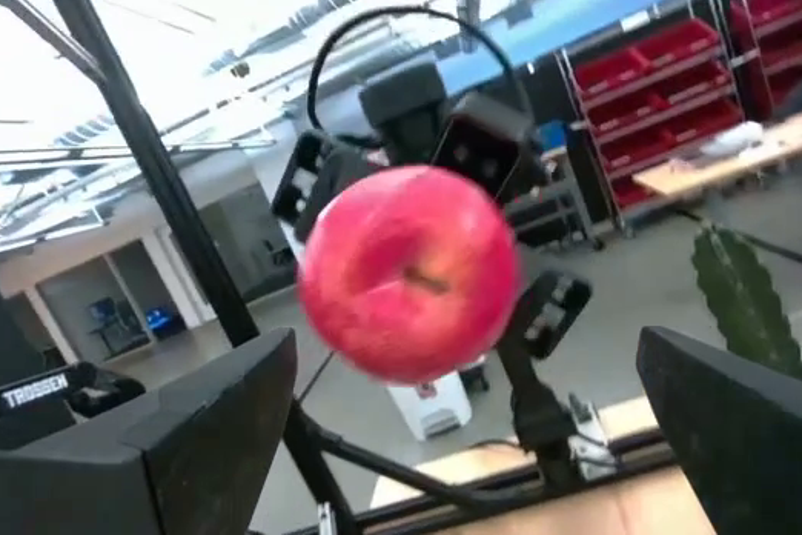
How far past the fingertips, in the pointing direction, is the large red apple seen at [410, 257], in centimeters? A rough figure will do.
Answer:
5 cm
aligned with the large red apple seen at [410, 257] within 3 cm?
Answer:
yep
